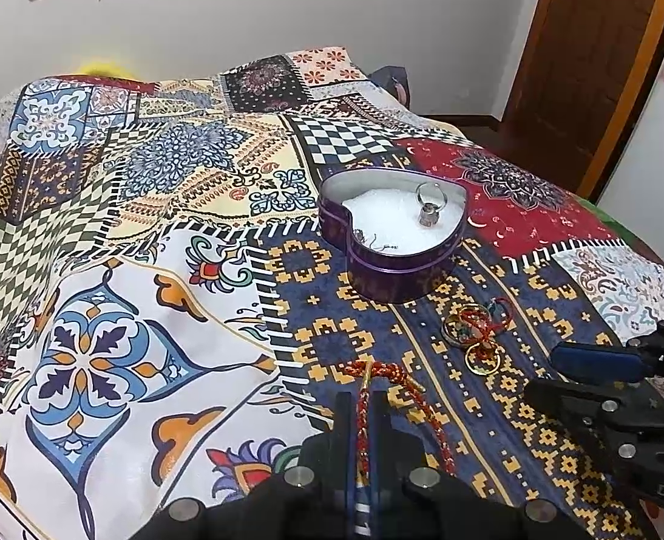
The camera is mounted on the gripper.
I want to know how far the surface at column 553, row 415 is from the camera.
A. 14.4 centimeters
B. 33.9 centimeters
C. 9.3 centimeters
D. 22.1 centimeters
A
Tell me the distance from the viewpoint to the surface at column 522, row 33.
A. 78.8 centimeters
B. 639.5 centimeters
C. 318.2 centimeters
D. 158.3 centimeters
D
Depth estimate for the surface at column 522, row 416, please.
A. 15.2 centimeters
B. 26.4 centimeters
C. 45.8 centimeters
A
In terms of distance from the camera, by what margin does the surface at column 312, row 69 exceed the surface at column 488, row 197?
A. 133.1 centimeters
B. 58.3 centimeters
C. 38.6 centimeters
D. 88.1 centimeters
C
I want to know how far the surface at column 163, row 67 is from the surface at column 522, row 33.
A. 378.6 centimeters
B. 181.0 centimeters
B
